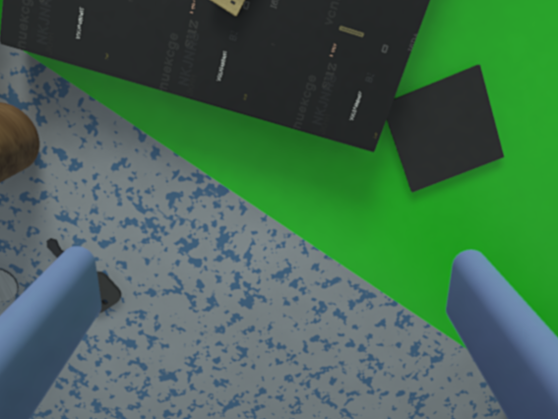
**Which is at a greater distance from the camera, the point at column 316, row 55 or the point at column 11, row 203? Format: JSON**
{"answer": "point at column 11, row 203"}

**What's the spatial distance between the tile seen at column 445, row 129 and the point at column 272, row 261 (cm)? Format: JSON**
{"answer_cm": 12.4}

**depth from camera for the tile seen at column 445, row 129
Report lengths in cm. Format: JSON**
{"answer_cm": 25.7}

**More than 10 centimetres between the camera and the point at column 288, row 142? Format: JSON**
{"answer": true}

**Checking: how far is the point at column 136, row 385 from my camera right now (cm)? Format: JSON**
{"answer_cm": 32.1}

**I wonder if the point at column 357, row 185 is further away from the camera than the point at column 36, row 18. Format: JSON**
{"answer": true}

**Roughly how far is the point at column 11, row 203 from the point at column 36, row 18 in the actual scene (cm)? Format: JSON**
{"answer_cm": 11.0}

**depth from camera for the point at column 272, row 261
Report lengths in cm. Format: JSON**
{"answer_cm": 28.9}

